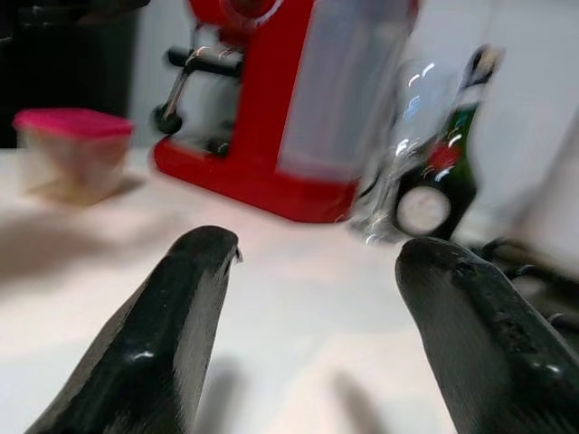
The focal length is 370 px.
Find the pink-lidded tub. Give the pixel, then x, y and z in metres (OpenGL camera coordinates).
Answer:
(68, 149), at (-0.176, 0.050, -0.294)

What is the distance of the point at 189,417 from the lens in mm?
70

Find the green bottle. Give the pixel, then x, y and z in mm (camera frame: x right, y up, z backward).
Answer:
[443, 163], at (191, 59, -439)

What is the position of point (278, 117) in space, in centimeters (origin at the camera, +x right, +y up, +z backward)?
(-0.9, 10.4, -40.0)

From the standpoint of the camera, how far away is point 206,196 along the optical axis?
1.451 feet

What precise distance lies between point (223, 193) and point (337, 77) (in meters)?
0.19

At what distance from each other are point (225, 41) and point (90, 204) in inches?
9.92

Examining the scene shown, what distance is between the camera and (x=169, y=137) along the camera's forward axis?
0.51 m

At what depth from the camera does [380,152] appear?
463 millimetres

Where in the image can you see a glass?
(389, 181)

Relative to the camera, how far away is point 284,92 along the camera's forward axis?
0.39 metres

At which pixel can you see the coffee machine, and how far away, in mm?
(289,100), 391 mm

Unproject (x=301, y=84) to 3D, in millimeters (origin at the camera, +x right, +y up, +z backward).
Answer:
(16, 134, -383)

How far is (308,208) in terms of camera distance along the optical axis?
41.9 cm

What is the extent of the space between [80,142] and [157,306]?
11.05 inches

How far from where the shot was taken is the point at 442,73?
0.40 metres

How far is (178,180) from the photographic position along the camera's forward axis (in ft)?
1.54

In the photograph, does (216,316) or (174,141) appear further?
(174,141)

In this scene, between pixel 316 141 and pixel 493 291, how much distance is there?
0.34 meters

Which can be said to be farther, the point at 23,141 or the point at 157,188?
the point at 157,188

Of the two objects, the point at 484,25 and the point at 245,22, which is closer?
the point at 245,22
